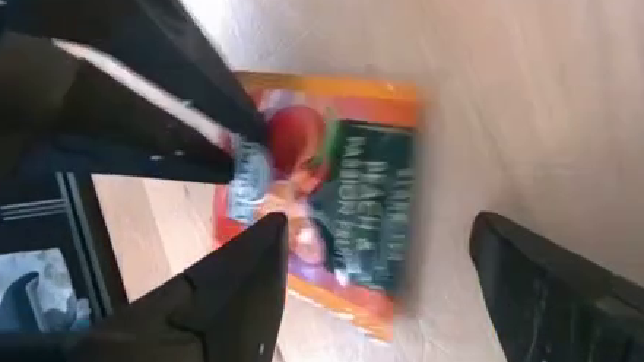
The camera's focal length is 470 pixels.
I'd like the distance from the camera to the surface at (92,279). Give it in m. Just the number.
0.233
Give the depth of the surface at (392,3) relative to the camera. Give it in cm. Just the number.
11.6
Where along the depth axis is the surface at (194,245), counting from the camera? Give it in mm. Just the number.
182
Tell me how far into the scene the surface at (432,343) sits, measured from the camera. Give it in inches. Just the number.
4.7
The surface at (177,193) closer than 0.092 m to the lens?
nope
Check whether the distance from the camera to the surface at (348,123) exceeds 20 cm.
nope
